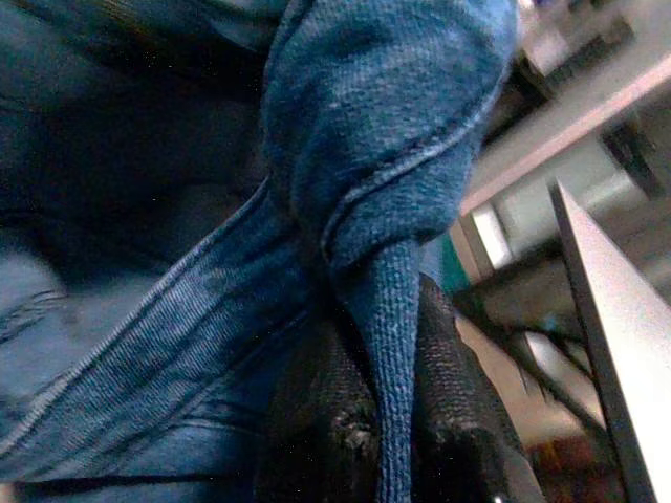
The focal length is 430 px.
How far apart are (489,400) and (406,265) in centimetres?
2.3

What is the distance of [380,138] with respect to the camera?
2.51 inches

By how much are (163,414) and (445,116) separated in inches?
3.45

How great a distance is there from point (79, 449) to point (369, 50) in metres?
0.100

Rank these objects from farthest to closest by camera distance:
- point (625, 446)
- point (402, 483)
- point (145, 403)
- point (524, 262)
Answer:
point (524, 262), point (625, 446), point (145, 403), point (402, 483)

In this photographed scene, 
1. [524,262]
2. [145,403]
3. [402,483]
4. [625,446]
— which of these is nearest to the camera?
[402,483]

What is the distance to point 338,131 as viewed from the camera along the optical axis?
0.066m

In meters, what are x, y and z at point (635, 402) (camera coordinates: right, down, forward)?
(0.263, 0.136, 0.369)

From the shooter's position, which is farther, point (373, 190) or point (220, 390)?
point (220, 390)

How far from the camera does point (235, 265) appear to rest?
0.321ft

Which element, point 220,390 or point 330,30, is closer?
point 330,30

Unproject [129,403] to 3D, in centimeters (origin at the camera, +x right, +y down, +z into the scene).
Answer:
(-4.6, 3.5, 9.4)

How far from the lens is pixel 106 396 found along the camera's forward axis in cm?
9.2

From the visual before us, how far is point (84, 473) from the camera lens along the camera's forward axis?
95 mm

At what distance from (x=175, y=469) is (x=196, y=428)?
0.038 ft

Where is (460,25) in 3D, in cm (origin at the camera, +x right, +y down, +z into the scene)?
(2.0, -3.5, 6.6)

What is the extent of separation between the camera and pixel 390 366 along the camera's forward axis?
0.204 feet

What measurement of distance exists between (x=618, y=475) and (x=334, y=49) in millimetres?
406

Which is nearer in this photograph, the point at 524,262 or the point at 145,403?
the point at 145,403

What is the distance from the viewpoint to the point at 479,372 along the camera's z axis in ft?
0.211

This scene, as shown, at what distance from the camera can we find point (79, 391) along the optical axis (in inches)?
3.56

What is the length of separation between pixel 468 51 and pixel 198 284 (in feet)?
0.235

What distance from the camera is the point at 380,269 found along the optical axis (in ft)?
0.209
